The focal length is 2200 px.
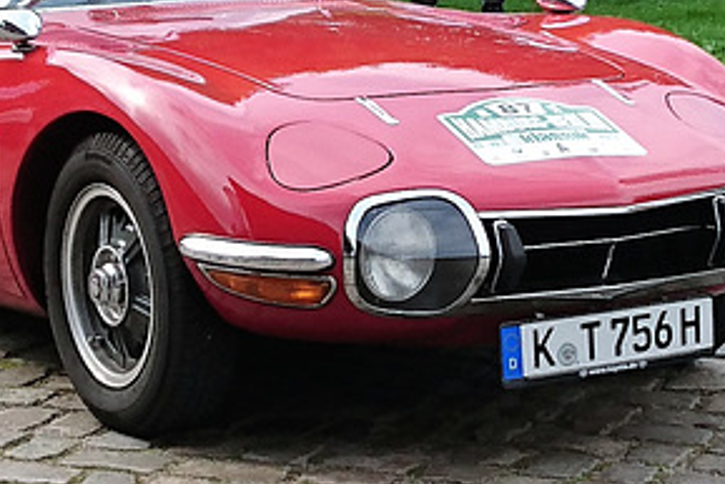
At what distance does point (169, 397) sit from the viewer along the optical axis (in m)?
4.86

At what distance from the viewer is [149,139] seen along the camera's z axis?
4.79 meters

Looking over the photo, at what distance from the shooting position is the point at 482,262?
178 inches

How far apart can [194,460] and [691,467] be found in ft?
3.59

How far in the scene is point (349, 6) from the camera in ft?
19.8

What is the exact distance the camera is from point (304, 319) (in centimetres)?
460

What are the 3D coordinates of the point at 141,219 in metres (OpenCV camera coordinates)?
(-0.48, -0.05, 4.81)

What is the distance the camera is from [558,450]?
196 inches

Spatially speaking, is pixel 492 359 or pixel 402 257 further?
pixel 492 359

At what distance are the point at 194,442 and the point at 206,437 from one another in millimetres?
42

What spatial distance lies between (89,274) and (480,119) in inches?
39.2

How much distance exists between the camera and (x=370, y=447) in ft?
16.4

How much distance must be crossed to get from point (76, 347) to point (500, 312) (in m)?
1.11

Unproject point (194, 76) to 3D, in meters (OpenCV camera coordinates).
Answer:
(-0.38, -0.37, 4.93)

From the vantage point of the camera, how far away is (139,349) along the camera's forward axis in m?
5.06

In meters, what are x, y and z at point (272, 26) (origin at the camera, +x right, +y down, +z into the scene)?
(-0.23, -0.55, 5.57)

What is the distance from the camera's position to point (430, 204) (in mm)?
4549

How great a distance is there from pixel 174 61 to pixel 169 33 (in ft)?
1.19

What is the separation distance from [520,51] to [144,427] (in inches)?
53.8

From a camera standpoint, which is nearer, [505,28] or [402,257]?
[402,257]

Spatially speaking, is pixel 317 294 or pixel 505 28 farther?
pixel 505 28
